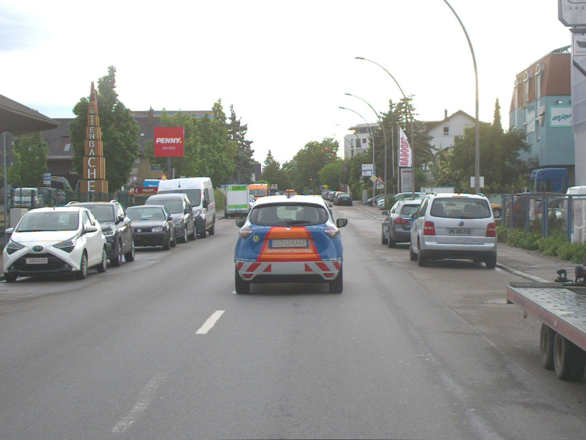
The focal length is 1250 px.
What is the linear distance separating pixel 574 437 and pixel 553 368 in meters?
3.08

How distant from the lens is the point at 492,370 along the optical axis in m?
11.1

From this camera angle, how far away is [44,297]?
20494 millimetres

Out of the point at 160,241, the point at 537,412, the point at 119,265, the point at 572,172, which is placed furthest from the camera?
the point at 572,172

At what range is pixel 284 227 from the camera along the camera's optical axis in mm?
18923

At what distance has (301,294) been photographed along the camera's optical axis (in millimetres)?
19240

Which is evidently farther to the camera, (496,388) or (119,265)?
(119,265)

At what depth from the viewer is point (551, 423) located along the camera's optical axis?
28.0 feet

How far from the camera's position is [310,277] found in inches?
742

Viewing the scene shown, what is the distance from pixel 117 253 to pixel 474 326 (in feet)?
48.0

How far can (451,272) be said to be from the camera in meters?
25.4

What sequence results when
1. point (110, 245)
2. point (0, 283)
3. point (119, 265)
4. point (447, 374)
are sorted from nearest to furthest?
point (447, 374) < point (0, 283) < point (110, 245) < point (119, 265)

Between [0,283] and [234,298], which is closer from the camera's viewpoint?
[234,298]

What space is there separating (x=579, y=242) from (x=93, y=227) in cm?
1171

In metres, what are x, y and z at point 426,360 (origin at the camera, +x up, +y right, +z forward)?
(-1.32, 1.27, 11.90)

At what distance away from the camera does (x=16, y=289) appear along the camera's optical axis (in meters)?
22.8

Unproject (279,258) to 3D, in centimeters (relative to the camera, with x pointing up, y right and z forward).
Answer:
(-57, -19, 1879)

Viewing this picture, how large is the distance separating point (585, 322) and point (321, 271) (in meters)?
8.69

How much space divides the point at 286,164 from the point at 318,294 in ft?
6.65

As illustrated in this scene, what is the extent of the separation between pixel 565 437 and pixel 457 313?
8.56 meters

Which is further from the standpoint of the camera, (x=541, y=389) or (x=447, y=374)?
(x=447, y=374)

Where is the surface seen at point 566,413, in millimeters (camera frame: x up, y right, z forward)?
(-1380, 1965, 9016)

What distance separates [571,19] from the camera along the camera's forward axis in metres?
25.8
